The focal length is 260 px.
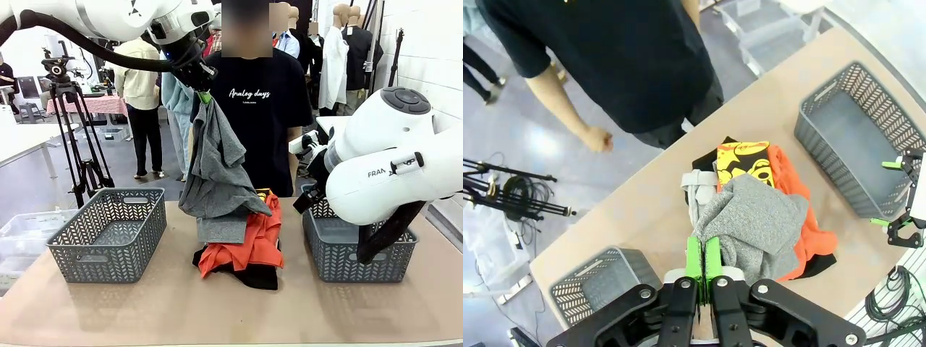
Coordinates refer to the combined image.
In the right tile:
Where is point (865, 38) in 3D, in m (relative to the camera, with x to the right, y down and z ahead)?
(1.250, -0.990, 1.447)

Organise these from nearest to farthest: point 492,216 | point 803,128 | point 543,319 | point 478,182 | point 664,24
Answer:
point 664,24 < point 803,128 < point 478,182 < point 543,319 < point 492,216

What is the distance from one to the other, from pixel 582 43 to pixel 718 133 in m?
0.369

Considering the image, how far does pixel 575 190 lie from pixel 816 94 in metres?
1.588

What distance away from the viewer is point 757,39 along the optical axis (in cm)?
154.3

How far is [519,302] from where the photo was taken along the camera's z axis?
154.3 centimetres

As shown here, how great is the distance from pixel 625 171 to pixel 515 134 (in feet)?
3.947

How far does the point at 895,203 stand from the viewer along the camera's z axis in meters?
0.438

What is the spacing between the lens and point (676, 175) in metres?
0.624

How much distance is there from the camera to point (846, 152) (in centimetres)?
55.8

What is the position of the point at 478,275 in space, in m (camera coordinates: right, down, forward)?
(-1.955, 0.928, 1.672)

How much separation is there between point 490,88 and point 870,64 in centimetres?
319.1

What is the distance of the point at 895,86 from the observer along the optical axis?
22.26 inches

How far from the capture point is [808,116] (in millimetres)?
591

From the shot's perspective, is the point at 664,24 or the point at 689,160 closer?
the point at 664,24

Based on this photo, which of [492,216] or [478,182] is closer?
[478,182]

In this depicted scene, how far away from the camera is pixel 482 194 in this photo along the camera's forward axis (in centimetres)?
102.2

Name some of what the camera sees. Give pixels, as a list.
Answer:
- grey cloth (752, 224)
